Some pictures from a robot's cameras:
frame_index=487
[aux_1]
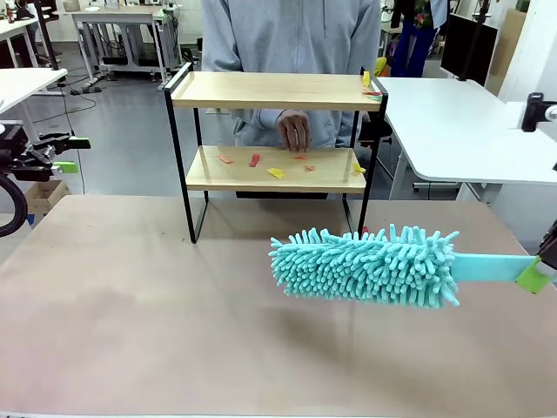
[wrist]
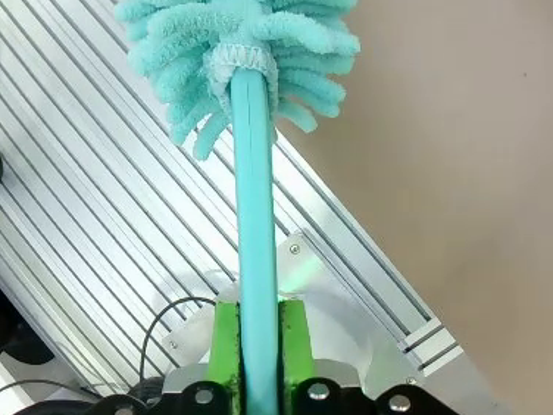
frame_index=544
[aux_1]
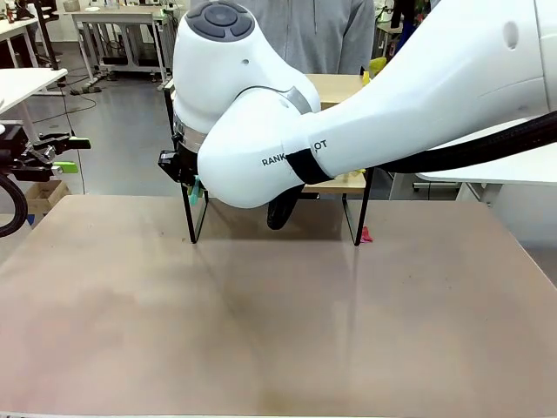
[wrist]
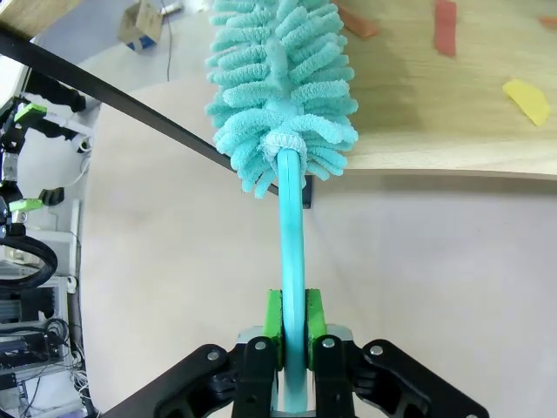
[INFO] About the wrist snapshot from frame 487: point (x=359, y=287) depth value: 587 millimetres.
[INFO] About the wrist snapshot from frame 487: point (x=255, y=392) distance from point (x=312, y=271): 472 millimetres.
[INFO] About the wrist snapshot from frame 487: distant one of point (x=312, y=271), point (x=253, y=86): Point (x=312, y=271).
